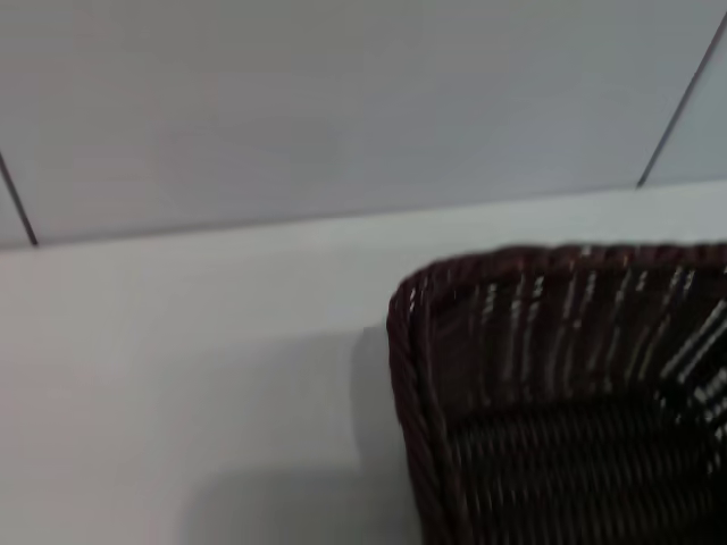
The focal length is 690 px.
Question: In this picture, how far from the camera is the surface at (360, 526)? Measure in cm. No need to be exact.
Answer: Roughly 37 centimeters.

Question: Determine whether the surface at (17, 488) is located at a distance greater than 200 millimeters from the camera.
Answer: Yes.

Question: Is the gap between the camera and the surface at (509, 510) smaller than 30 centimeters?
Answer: No.

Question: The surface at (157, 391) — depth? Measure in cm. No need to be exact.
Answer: Roughly 41 centimeters.

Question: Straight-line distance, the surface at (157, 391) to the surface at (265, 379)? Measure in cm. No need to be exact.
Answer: Roughly 6 centimeters.

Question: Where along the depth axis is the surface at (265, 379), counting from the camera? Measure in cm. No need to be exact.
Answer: Roughly 42 centimeters.

